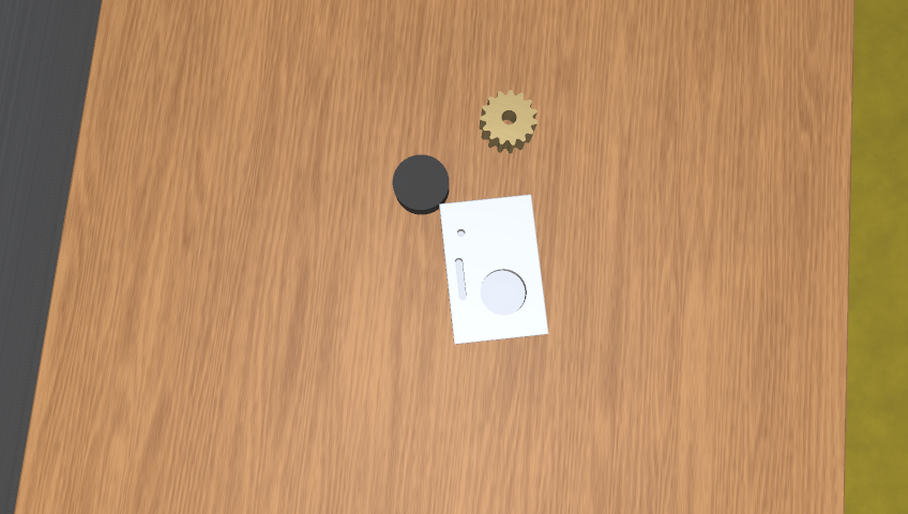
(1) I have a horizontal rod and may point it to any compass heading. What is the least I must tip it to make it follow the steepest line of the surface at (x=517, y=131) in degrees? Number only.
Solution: 0
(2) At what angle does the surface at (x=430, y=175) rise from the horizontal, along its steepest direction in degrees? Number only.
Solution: 0
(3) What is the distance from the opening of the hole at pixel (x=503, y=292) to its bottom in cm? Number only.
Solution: 0.8
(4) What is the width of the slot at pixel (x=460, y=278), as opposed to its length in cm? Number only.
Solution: 0.4
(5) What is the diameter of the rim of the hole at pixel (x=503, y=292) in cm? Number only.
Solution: 2.7
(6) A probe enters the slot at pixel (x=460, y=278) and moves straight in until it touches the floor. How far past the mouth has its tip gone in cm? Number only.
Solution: 0.9
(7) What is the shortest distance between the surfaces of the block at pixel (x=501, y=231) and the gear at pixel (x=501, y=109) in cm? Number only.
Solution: 3.7
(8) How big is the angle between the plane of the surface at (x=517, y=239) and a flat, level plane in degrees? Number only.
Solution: 0
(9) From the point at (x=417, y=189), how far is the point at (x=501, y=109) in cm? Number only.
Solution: 7.4
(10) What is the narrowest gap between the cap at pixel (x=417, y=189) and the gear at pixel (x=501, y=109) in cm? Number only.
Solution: 3.4
